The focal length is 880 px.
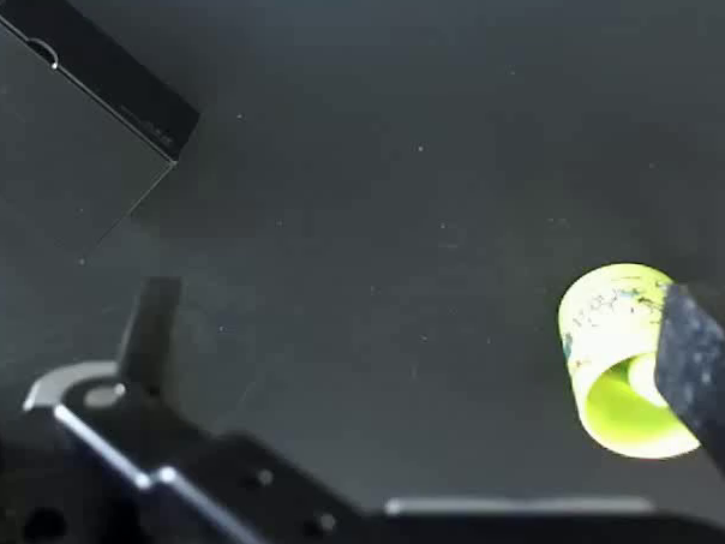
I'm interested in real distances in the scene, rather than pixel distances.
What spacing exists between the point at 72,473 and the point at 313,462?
63.8cm

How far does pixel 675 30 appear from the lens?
21.08 inches

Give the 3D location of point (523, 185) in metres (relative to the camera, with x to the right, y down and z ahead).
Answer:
(0.105, -0.058, 0.593)

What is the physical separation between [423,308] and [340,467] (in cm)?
17.2

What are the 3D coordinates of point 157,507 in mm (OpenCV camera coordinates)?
(-22, 25, 95)

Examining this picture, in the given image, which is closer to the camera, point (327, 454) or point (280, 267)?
point (280, 267)

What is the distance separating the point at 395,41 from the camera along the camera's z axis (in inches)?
21.42

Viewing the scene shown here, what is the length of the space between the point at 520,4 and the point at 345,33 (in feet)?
0.35

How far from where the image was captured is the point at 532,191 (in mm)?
595

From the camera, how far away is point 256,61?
0.55 meters

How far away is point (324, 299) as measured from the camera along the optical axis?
649 millimetres

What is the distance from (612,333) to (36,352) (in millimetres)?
434

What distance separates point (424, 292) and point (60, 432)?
0.54 metres

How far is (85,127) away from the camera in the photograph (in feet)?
1.64

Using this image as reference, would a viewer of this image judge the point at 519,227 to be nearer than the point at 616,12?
No

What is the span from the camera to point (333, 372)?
0.68 metres

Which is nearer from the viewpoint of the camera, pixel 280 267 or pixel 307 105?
pixel 307 105

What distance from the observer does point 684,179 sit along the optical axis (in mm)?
586

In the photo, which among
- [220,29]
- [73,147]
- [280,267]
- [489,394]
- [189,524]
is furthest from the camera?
[489,394]

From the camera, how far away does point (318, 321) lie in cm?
66.0

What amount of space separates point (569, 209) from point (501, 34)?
0.13m

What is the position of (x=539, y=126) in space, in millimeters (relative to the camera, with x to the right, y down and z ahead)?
(111, -93, 571)

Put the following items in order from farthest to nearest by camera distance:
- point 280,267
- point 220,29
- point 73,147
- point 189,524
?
point 280,267 > point 220,29 > point 73,147 > point 189,524
